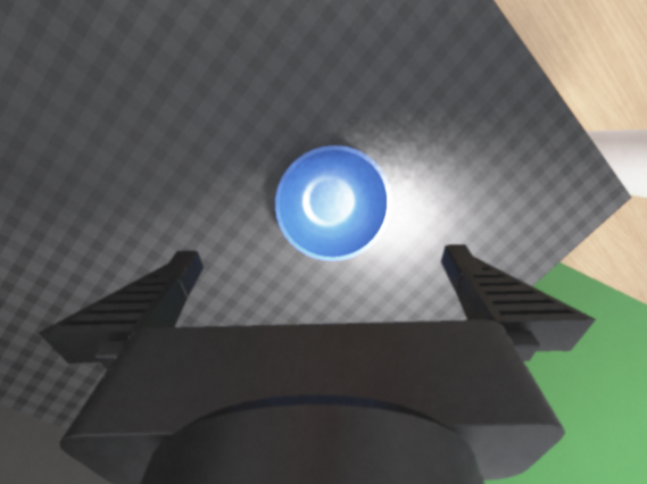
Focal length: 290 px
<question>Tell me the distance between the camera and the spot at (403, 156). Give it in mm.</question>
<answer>245 millimetres.</answer>
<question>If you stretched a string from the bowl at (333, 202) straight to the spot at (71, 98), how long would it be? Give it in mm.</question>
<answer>208 millimetres.</answer>
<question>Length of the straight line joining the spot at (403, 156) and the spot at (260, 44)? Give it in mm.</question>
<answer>138 millimetres.</answer>
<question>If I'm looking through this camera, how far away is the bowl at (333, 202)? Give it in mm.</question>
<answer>251 millimetres.</answer>
